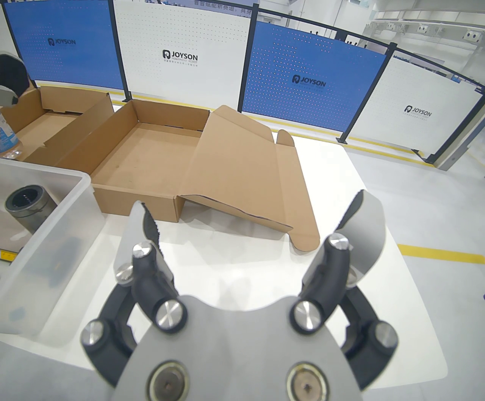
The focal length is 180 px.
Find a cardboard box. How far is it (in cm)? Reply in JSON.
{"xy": [152, 153], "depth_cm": 42.7}
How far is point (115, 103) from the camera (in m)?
2.25
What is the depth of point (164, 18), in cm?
173.8
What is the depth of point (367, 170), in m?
1.98
